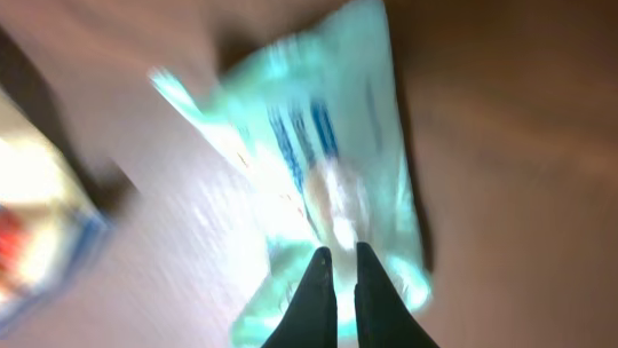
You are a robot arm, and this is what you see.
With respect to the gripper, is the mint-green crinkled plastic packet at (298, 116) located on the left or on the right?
left
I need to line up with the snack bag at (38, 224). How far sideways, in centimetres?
left: 11.1 centimetres
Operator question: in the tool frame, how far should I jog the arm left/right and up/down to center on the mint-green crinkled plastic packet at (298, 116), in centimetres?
left: 1.3 centimetres and up: 2.3 centimetres
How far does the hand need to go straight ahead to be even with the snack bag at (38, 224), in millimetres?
about 40 millimetres
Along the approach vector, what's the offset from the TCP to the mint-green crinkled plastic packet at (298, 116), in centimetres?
about 5.5 centimetres
